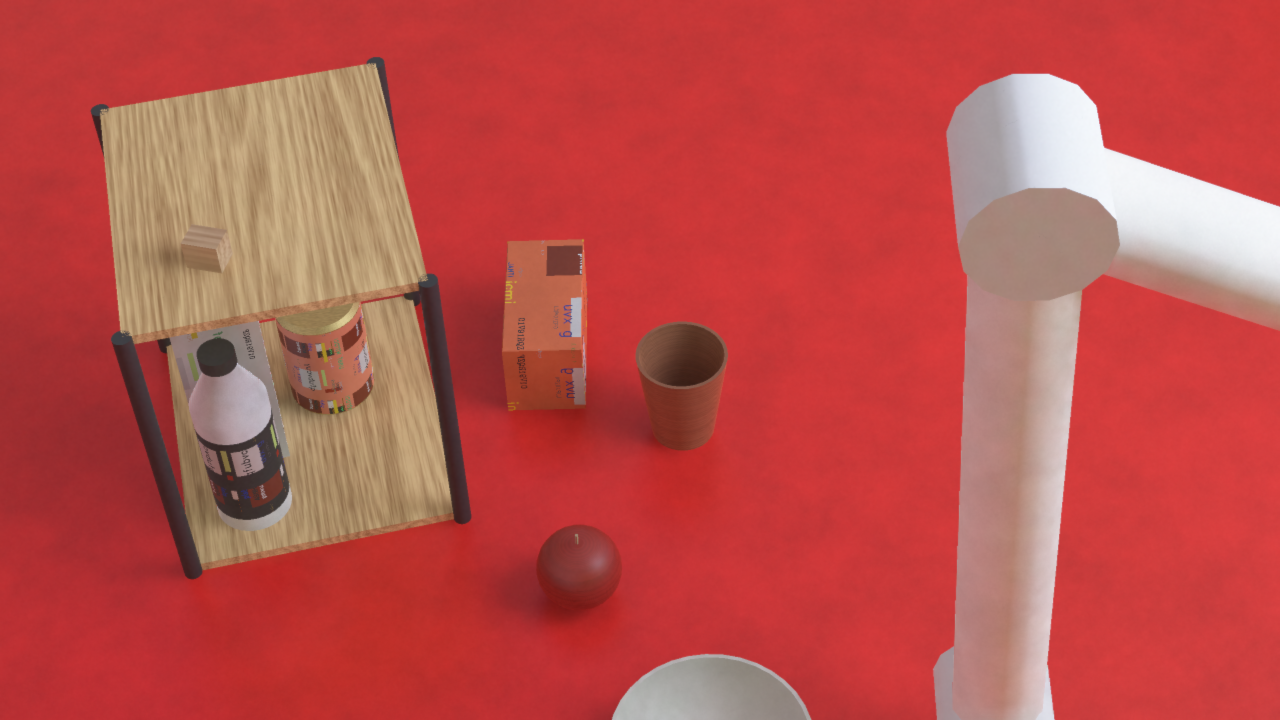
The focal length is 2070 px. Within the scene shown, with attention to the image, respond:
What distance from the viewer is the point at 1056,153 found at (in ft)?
3.524

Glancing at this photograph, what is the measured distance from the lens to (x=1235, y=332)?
74.05 inches

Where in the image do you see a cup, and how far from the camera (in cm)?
(680,366), 181.0 cm

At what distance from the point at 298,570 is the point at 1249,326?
0.877 m

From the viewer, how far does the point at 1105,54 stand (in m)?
2.154

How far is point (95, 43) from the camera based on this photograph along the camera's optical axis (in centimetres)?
221.6

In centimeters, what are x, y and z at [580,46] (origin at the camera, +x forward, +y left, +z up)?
(218.8, 6.3, 33.1)

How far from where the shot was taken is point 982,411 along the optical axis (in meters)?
1.218

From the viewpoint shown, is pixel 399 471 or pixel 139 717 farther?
pixel 399 471

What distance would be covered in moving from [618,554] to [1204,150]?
0.777 metres

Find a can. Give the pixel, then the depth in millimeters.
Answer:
(327,358), 1776 millimeters

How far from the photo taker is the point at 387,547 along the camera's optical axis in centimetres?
174.2

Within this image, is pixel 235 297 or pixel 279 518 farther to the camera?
pixel 279 518

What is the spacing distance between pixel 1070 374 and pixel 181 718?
2.606ft

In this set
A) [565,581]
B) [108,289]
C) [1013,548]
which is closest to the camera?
[1013,548]

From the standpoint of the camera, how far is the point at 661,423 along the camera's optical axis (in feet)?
5.842

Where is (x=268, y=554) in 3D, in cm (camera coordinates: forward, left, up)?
(173.6, 31.1, -16.3)

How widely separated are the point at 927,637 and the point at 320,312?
1.890 ft

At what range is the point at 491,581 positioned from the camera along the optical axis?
5.624 ft
